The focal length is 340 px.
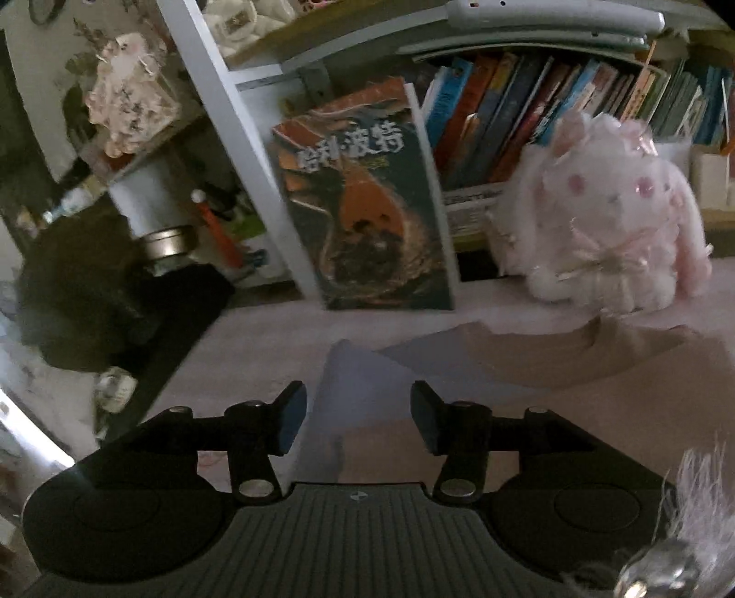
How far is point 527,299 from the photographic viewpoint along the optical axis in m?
0.316

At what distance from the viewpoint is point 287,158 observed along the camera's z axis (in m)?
0.350

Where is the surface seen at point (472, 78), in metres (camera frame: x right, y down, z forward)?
(0.133, -0.257, 0.310)

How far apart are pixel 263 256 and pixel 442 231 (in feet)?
1.039

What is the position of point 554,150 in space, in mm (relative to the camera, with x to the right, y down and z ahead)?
(171, -134, 237)

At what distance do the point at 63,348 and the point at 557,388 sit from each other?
0.646 metres

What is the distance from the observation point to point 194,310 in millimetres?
510

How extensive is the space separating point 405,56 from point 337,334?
0.327 meters

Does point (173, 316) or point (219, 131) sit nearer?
point (219, 131)

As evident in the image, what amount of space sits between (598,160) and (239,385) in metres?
0.426

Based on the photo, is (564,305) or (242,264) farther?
(242,264)

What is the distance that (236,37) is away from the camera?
276 mm

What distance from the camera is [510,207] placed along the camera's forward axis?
0.966ft

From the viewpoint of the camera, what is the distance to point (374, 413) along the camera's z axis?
256 millimetres

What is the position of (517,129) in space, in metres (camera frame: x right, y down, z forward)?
(0.186, -0.203, 0.325)

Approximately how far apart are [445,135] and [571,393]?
307mm

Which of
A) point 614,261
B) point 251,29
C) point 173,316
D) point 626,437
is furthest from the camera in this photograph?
point 173,316

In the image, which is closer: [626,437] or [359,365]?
[626,437]

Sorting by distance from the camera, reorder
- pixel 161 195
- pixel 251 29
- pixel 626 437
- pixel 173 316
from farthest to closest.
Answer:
pixel 161 195 > pixel 173 316 > pixel 251 29 > pixel 626 437

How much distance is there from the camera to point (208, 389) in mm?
391

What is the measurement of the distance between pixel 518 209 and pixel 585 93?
0.609 ft

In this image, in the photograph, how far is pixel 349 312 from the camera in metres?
0.411

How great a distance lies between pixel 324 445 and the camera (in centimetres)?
24.8
